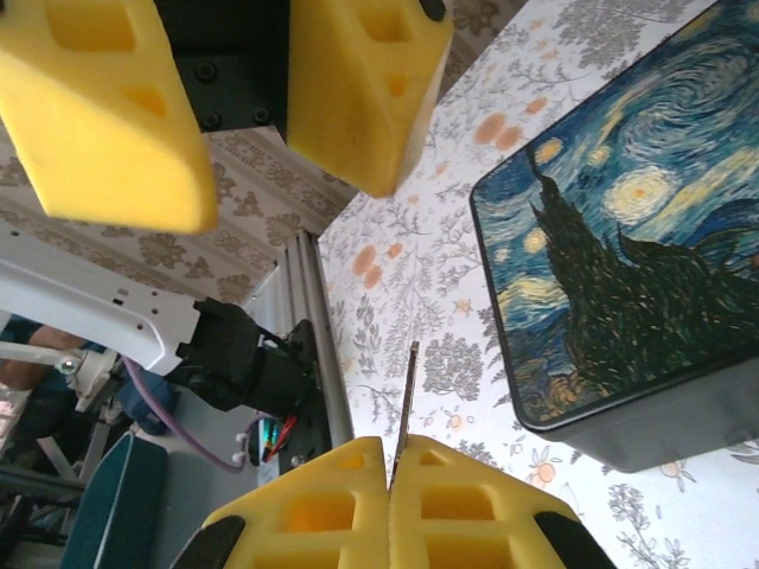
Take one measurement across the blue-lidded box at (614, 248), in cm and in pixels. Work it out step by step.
Real size ≈ 20.8 cm
Opposite edges: (614, 78), (614, 467)
Apparent size = 467 - 78 = 389 px
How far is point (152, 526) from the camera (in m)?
0.625
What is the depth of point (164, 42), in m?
0.071
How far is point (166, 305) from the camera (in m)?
0.407
